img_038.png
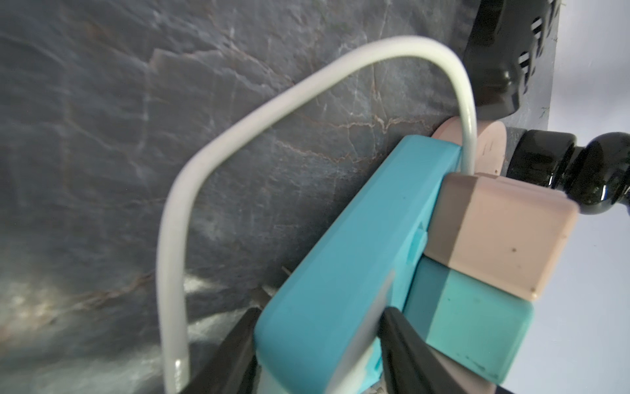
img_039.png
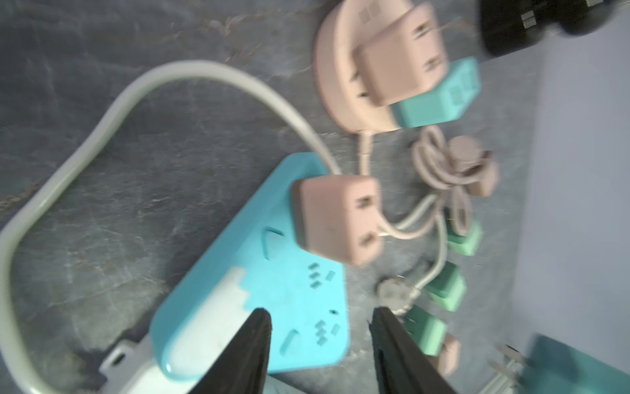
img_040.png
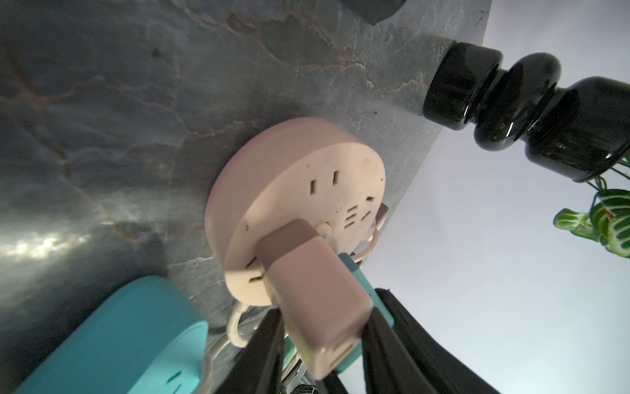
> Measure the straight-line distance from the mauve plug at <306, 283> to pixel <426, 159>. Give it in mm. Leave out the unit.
538
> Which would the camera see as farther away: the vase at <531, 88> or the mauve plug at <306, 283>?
vase
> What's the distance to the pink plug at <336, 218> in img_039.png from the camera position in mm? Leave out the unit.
108
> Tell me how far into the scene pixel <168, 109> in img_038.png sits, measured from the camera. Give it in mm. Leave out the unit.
62
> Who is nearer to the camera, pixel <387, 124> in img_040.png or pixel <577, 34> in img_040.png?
pixel <387, 124> in img_040.png
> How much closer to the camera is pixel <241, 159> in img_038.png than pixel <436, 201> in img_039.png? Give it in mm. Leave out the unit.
171
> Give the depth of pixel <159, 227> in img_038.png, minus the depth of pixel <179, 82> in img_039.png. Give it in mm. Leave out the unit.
-57
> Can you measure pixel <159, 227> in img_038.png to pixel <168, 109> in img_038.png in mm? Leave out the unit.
34
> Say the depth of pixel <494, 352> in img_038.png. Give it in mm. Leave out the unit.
95
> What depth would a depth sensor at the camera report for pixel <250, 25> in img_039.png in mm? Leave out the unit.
144
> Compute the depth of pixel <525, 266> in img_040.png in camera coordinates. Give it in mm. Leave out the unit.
479
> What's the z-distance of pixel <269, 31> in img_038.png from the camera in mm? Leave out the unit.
72
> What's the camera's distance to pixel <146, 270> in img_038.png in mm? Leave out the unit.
71
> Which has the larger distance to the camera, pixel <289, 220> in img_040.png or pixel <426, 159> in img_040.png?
pixel <426, 159> in img_040.png
